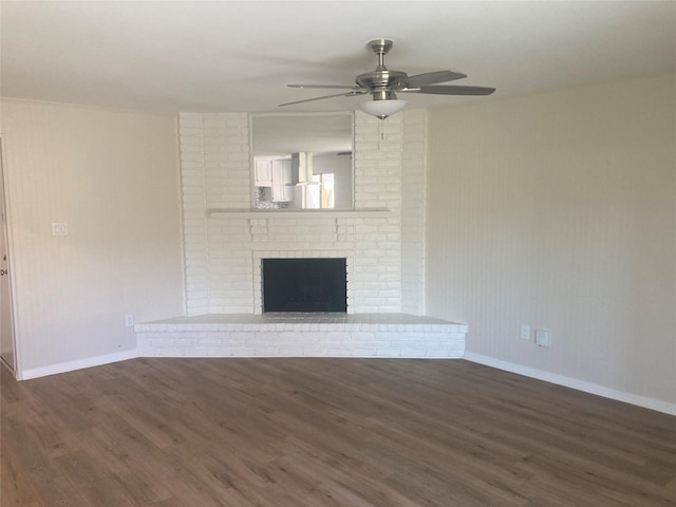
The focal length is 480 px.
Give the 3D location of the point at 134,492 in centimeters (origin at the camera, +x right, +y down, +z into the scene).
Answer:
(-100, 118, 237)

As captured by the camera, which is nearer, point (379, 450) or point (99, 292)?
point (379, 450)

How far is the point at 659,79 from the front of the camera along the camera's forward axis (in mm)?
3123

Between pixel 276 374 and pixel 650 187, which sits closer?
pixel 650 187

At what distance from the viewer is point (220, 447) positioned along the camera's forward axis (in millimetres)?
2801

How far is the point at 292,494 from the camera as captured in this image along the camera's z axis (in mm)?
2352

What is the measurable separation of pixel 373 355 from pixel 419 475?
6.18 feet

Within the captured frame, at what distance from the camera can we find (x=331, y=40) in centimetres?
246

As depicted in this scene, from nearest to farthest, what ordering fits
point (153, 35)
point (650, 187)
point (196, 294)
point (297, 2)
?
point (297, 2), point (153, 35), point (650, 187), point (196, 294)

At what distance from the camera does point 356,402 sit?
3.41m

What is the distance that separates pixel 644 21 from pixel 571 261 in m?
1.81

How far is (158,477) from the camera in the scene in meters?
2.50

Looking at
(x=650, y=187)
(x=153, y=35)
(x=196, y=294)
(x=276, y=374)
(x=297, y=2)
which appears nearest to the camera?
(x=297, y=2)

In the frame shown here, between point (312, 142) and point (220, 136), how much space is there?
88 cm

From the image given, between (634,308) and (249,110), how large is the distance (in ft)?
11.4

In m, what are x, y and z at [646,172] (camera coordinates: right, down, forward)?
(2.07, -0.54, 3.21)

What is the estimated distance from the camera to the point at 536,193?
12.3ft

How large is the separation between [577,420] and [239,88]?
3.24 meters

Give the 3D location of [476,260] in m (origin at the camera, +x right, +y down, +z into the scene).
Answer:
(1.20, 0.06, 4.16)

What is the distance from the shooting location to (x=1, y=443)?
2871 millimetres

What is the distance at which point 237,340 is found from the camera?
4.42 m

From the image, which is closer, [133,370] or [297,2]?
[297,2]

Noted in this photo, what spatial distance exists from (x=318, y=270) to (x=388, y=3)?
2980mm
